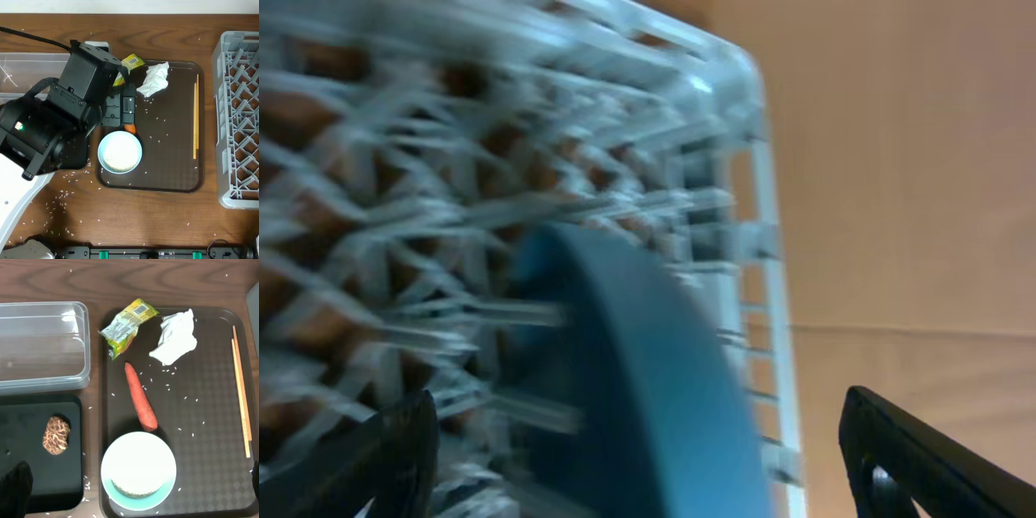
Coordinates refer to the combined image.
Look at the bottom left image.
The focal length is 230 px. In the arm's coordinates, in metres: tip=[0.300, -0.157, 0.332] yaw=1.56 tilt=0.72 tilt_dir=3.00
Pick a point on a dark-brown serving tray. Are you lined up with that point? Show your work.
Dark-brown serving tray: pixel (206, 468)
Spot straight below the gripper: (119, 455)
Error right in the picture ≈ 0.158 m
Error up in the picture ≈ -0.020 m
Picture right, in the arm's axes = (cos(yaw), sin(yaw)) = (cos(1.56), sin(1.56)) = (0.011, 1.000)
Picture up, in the arm's axes = (-sin(yaw), cos(yaw)) = (-1.000, 0.011)
Move = error right * picture right + error up * picture up = 0.158 * (0.011, 1.000) + (-0.020) * (-1.000, 0.011) = (0.022, 0.158) m
New position = tip + move = (0.300, -0.157) + (0.022, 0.158) = (0.322, 0.001) m
Length of the move = sqrt(0.022^2 + 0.158^2) = 0.160 m
Lined up (within 0.02 m)? 0.160 >= 0.02, so no
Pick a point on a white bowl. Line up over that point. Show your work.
White bowl: pixel (137, 460)
Spot straight below the gripper: (119, 455)
Error right in the picture ≈ 0.031 m
Error up in the picture ≈ -0.008 m
Picture right, in the arm's axes = (cos(yaw), sin(yaw)) = (cos(1.56), sin(1.56)) = (0.011, 1.000)
Picture up, in the arm's axes = (-sin(yaw), cos(yaw)) = (-1.000, 0.011)
Move = error right * picture right + error up * picture up = 0.031 * (0.011, 1.000) + (-0.008) * (-1.000, 0.011) = (0.008, 0.031) m
New position = tip + move = (0.300, -0.157) + (0.008, 0.031) = (0.308, -0.126) m
Length of the move = sqrt(0.008^2 + 0.031^2) = 0.032 m
Lined up to begin with (within 0.02 m)? 0.032 >= 0.02, so no
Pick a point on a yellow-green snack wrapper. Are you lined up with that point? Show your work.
Yellow-green snack wrapper: pixel (126, 325)
Spot straight below the gripper: (119, 455)
Error right in the picture ≈ 0.003 m
Error up in the picture ≈ 0.232 m
Picture right, in the arm's axes = (cos(yaw), sin(yaw)) = (cos(1.56), sin(1.56)) = (0.011, 1.000)
Picture up, in the arm's axes = (-sin(yaw), cos(yaw)) = (-1.000, 0.011)
Move = error right * picture right + error up * picture up = 0.003 * (0.011, 1.000) + 0.232 * (-1.000, 0.011) = (-0.232, 0.006) m
New position = tip + move = (0.300, -0.157) + (-0.232, 0.006) = (0.068, -0.151) m
Length of the move = sqrt((-0.232)^2 + 0.006^2) = 0.232 m
Lined up (within 0.02 m)? 0.232 >= 0.02, so no
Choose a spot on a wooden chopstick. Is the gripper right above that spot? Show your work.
Wooden chopstick: pixel (242, 388)
Spot straight below the gripper: (119, 455)
Error right in the picture ≈ 0.242 m
Error up in the picture ≈ 0.131 m
Picture right, in the arm's axes = (cos(yaw), sin(yaw)) = (cos(1.56), sin(1.56)) = (0.011, 1.000)
Picture up, in the arm's axes = (-sin(yaw), cos(yaw)) = (-1.000, 0.011)
Move = error right * picture right + error up * picture up = 0.242 * (0.011, 1.000) + 0.131 * (-1.000, 0.011) = (-0.128, 0.243) m
New position = tip + move = (0.300, -0.157) + (-0.128, 0.243) = (0.172, 0.086) m
Length of the move = sqrt((-0.128)^2 + 0.243^2) = 0.275 m
Lined up (within 0.02 m)? 0.275 >= 0.02, so no
